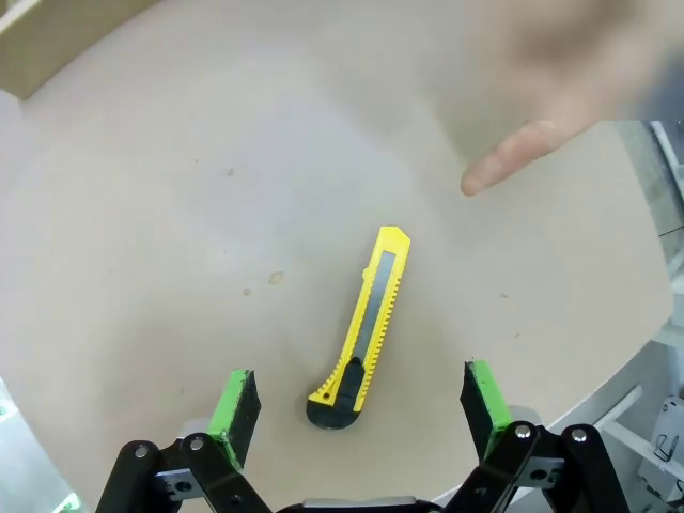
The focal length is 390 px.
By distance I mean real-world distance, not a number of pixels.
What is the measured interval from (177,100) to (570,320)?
344mm

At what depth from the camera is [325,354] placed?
260mm

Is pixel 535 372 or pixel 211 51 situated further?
pixel 535 372

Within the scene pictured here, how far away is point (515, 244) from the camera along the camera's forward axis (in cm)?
26.4

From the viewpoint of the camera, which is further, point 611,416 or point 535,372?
point 611,416

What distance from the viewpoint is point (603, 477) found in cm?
6.7

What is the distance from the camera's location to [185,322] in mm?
253

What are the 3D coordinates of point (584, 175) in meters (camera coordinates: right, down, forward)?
(0.197, -0.073, 0.266)

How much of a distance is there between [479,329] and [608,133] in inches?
8.24

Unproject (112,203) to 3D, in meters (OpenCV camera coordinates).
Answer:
(-0.168, -0.045, 0.246)

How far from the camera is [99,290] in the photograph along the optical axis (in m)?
0.25

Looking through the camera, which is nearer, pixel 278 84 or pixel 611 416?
pixel 278 84

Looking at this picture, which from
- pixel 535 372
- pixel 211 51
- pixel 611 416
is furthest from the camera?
pixel 611 416

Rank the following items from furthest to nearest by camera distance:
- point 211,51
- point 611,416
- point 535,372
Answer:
point 611,416 > point 535,372 > point 211,51

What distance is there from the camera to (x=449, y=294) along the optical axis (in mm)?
263

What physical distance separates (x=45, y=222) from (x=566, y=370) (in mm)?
440

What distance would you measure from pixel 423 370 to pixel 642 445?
1388 mm

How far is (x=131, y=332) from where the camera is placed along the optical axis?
25.2 centimetres

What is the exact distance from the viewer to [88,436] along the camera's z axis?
254 mm

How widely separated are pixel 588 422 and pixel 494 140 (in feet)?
4.81

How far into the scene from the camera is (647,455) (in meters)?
0.95

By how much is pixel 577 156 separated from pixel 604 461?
0.27 meters

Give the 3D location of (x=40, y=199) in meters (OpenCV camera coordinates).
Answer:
(-0.244, -0.053, 0.242)
